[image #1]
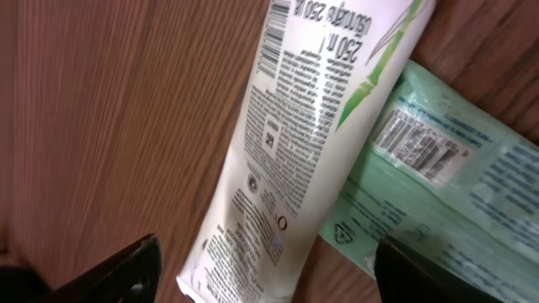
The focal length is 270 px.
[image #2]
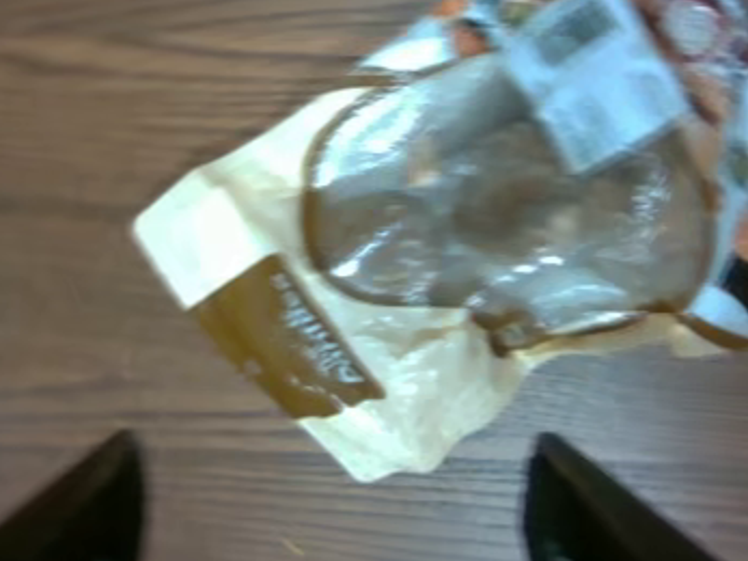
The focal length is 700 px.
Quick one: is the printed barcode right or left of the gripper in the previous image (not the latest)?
right
